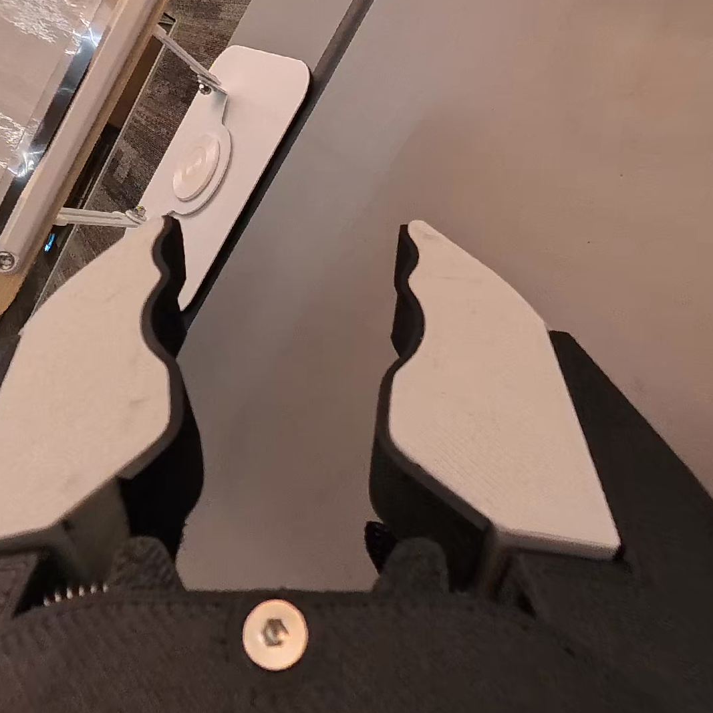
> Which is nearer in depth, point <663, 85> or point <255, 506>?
point <663, 85>
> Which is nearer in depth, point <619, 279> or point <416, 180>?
point <619, 279>
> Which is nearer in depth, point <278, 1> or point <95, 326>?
point <95, 326>
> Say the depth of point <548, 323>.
approx. 237 millimeters
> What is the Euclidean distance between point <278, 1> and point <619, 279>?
approx. 381 millimeters
